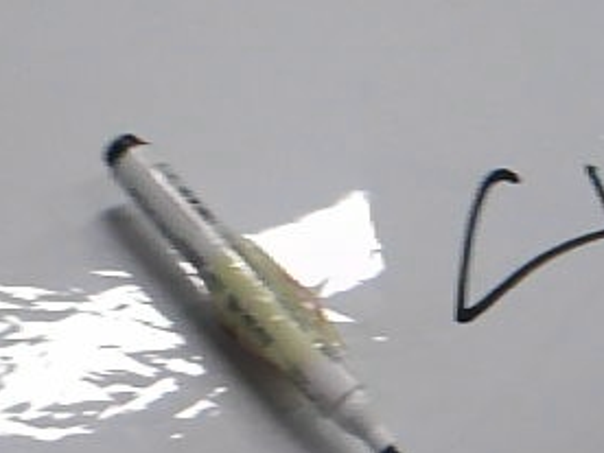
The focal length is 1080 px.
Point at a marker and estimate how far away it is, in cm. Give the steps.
Position in the image: (263, 307)
Edge pixels: (110, 168), (369, 400)
Size in the image = √((369 − 110)² + (400 − 168)²) = 348 px
Physical size ≈ 10.5 cm
Depth = focal length × physical size / size in the image = 1080 × 10.5 / 348 = 32.6 cm
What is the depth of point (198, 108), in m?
0.37
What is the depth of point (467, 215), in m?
0.38
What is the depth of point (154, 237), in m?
0.34
